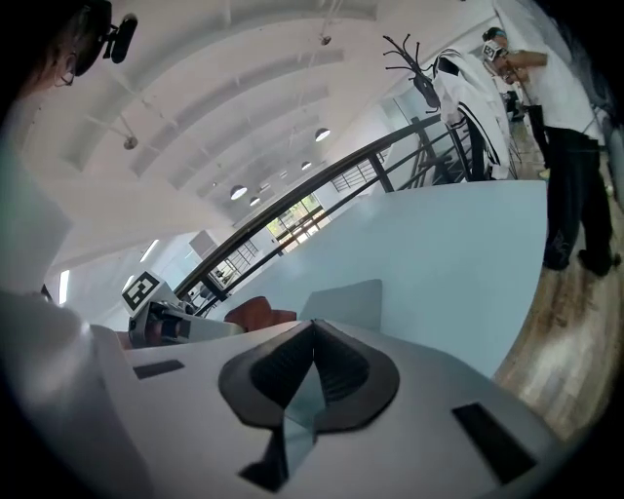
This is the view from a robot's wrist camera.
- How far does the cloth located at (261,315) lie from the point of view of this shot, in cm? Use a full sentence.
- From the lens, the cloth located at (261,315) is about 16.1 cm away.
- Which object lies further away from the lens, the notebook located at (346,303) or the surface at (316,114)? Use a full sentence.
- From the camera's viewpoint, the farther of the notebook located at (346,303) and the surface at (316,114) is the surface at (316,114).
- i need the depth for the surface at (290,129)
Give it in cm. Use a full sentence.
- Seen from the camera, the surface at (290,129) lies at a depth of 432.4 cm.
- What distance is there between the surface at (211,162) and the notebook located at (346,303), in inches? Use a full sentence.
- Going straight from the surface at (211,162) to the notebook located at (346,303) covers 201.0 in.
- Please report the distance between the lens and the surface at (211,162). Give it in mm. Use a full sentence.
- The camera is separated from the surface at (211,162) by 3454 mm.
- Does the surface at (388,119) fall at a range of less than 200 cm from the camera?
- No.
